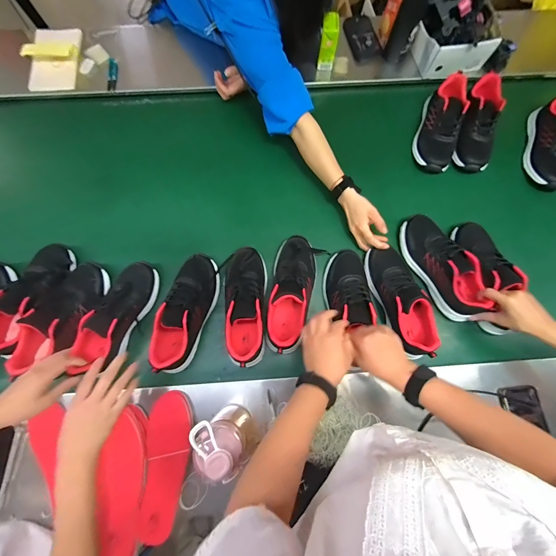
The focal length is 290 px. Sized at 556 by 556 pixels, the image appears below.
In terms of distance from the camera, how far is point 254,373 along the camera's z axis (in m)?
0.708

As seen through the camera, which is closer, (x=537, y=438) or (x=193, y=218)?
(x=537, y=438)

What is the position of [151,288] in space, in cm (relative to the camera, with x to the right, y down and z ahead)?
(-28.8, 2.4, 65.0)

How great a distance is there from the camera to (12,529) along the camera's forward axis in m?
0.514

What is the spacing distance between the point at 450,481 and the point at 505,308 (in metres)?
0.493

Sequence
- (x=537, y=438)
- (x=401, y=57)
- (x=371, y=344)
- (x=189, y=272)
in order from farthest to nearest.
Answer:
(x=401, y=57) > (x=189, y=272) > (x=371, y=344) > (x=537, y=438)

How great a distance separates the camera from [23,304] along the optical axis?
588mm

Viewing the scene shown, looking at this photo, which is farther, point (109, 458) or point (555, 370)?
point (555, 370)

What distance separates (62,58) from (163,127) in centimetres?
33.3

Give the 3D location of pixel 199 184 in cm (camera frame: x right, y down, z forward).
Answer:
(-23.5, -27.8, 85.4)

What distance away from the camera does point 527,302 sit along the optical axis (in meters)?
0.560

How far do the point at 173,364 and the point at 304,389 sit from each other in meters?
0.302

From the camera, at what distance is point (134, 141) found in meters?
0.803

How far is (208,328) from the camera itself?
26.92 inches

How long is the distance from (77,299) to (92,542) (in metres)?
0.430

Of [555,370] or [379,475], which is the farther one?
[555,370]

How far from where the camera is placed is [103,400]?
0.495m

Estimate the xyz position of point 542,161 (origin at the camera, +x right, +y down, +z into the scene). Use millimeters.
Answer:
(676, -298, 732)

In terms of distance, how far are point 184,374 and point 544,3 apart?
62.80 inches

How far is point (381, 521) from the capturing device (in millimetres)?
201

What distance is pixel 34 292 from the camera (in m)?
0.622

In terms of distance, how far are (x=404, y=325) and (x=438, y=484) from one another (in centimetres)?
46.1

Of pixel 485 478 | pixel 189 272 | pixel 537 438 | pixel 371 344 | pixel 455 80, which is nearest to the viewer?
pixel 485 478
